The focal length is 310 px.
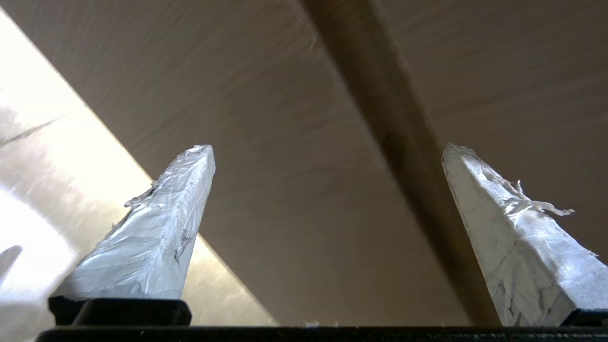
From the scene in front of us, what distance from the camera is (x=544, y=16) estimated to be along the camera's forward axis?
0.09 meters

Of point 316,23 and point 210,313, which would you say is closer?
point 316,23

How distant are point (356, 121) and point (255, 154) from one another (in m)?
0.07

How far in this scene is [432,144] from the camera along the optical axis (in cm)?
14.3

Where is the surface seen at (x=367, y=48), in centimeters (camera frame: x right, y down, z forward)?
(2.6, -5.4, 13.1)

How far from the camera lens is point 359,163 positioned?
16.5 centimetres

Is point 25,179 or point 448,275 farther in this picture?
point 25,179

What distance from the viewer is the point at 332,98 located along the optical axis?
148mm

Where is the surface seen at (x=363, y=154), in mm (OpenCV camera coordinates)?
(30, -10, 160)

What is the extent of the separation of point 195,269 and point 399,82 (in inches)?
19.88

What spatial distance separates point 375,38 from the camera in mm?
127

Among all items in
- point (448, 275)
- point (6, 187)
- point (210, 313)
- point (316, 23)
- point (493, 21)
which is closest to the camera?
point (493, 21)

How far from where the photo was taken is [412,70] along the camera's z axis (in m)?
0.12

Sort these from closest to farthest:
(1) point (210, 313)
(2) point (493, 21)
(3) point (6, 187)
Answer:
1. (2) point (493, 21)
2. (3) point (6, 187)
3. (1) point (210, 313)

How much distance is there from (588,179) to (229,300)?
1.832ft

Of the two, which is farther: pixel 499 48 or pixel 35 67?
pixel 35 67

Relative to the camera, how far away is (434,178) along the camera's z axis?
0.16m

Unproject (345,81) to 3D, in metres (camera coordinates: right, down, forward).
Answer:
(0.018, -0.044, 0.145)

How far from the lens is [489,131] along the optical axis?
0.400 feet

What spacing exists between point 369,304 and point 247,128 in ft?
0.54

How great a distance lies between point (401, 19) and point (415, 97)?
0.112 feet

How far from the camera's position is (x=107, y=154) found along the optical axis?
457mm

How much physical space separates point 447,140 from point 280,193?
0.356 ft
